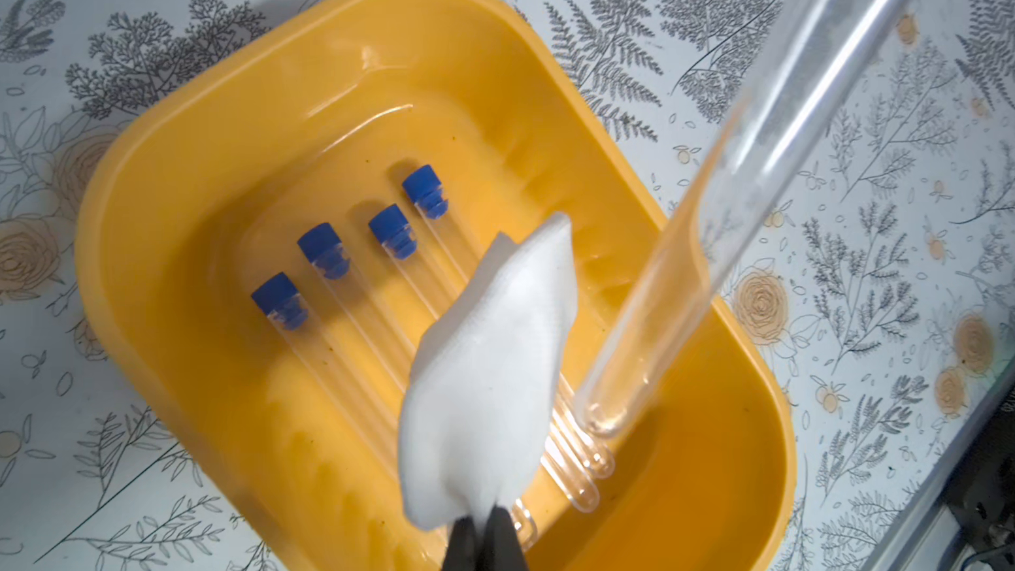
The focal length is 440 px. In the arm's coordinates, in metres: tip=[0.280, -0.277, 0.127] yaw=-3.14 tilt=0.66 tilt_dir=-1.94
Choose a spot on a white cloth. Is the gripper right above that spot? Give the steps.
White cloth: at (476, 412)
Where the gripper would land: (410, 432)
Offset right in the image ≈ -0.002 m
Offset up in the image ≈ 0.024 m
Image right, in the arm's axes = (cos(yaw), sin(yaw)) = (cos(-3.14), sin(-3.14)) = (-1.000, -0.002)
Image up, in the arm's axes = (-sin(yaw), cos(yaw)) = (0.002, -1.000)
Move = offset right * image right + offset up * image up = -0.002 * (-1.000, -0.002) + 0.024 * (0.002, -1.000) = (0.002, -0.024) m
Goal = tip + move = (0.280, -0.277) + (0.002, -0.024) = (0.282, -0.301) m
Distance to move = sqrt(0.002^2 + (-0.024)^2) = 0.024 m
Lined up (within 0.02 m)? 0.024 >= 0.02, so no
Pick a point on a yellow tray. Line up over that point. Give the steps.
Yellow tray: at (411, 74)
Where the gripper would land: (410, 432)
Offset right in the image ≈ -0.006 m
Offset up in the image ≈ 0.145 m
Image right, in the arm's axes = (cos(yaw), sin(yaw)) = (cos(-3.14), sin(-3.14)) = (-1.000, -0.002)
Image up, in the arm's axes = (-sin(yaw), cos(yaw)) = (0.002, -1.000)
Move = offset right * image right + offset up * image up = -0.006 * (-1.000, -0.002) + 0.145 * (0.002, -1.000) = (0.006, -0.145) m
Goal = tip + move = (0.280, -0.277) + (0.006, -0.145) = (0.286, -0.422) m
Distance to move = sqrt(0.006^2 + (-0.145)^2) = 0.145 m
Lined up before the move (within 0.02 m)? 0.145 >= 0.02, so no
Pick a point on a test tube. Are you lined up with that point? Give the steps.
Test tube: at (424, 189)
Where the gripper would land: (410, 432)
Offset right in the image ≈ 0.001 m
Offset up in the image ≈ 0.100 m
Image right, in the arm's axes = (cos(yaw), sin(yaw)) = (cos(-3.14), sin(-3.14)) = (-1.000, -0.002)
Image up, in the arm's axes = (-sin(yaw), cos(yaw)) = (0.002, -1.000)
Move = offset right * image right + offset up * image up = 0.001 * (-1.000, -0.002) + 0.100 * (0.002, -1.000) = (-0.001, -0.100) m
Goal = tip + move = (0.280, -0.277) + (-0.001, -0.100) = (0.279, -0.377) m
Distance to move = sqrt((-0.001)^2 + (-0.100)^2) = 0.100 m
Lined up (within 0.02 m)? 0.100 >= 0.02, so no
